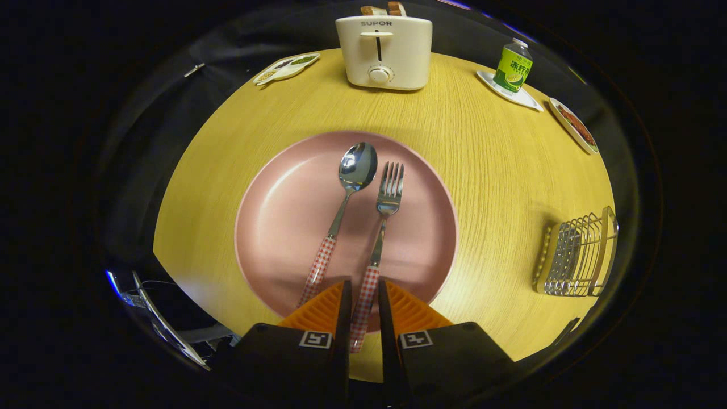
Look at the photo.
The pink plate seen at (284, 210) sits 0.176 metres from the camera.
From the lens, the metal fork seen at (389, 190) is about 0.172 metres away.
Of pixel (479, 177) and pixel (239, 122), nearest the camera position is pixel (479, 177).
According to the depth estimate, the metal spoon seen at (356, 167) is 0.176 metres from the camera.
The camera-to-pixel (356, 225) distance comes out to 0.170 metres.
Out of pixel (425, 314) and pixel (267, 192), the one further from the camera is pixel (267, 192).
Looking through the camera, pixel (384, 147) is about 0.174 metres away.
